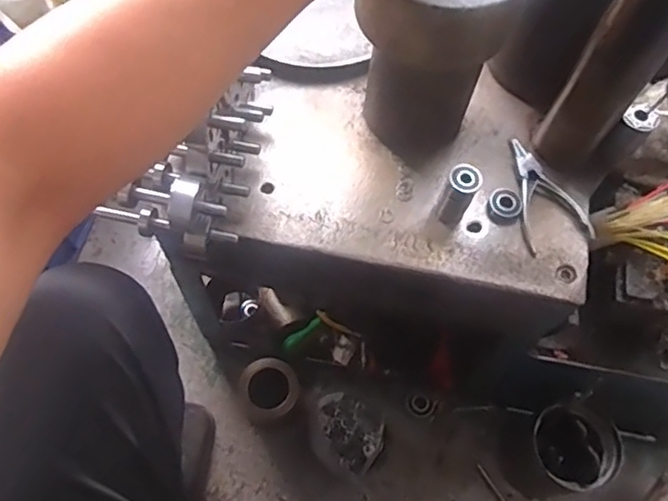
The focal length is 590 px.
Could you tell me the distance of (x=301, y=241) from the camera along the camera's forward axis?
61.7cm

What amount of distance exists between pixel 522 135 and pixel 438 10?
0.26 meters

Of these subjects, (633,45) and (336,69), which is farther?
(336,69)

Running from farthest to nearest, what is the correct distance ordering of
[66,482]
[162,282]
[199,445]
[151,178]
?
[162,282] → [199,445] → [151,178] → [66,482]

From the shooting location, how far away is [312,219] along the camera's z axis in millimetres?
626

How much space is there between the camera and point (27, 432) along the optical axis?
0.51 meters

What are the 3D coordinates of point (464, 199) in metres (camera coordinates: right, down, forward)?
(0.131, -0.051, 0.598)

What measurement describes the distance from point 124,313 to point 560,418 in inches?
25.18

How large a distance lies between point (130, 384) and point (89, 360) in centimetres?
4.1

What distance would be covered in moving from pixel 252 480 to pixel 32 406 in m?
0.48

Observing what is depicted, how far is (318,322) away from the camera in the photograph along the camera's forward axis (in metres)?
0.98

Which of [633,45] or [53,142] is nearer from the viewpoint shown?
[53,142]

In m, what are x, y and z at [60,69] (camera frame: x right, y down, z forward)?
(-0.133, -0.088, 0.286)

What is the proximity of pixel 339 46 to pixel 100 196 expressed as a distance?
1.448 feet

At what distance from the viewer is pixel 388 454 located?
935 millimetres

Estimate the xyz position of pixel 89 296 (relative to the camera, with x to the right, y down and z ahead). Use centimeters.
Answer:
(-21.4, 4.1, 50.9)

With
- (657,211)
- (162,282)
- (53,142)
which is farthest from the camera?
(162,282)

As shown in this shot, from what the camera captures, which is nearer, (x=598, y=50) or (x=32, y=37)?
(x=32, y=37)

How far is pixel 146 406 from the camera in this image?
531mm

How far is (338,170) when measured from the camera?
65.7 centimetres

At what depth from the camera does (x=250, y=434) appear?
37.20 inches

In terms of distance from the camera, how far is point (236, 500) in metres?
0.90

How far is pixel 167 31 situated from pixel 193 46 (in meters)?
0.02
